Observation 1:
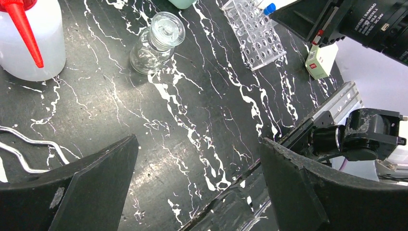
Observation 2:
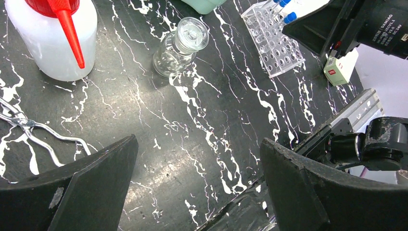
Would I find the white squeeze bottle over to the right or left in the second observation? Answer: left
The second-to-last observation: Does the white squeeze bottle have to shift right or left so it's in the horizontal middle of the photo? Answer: right
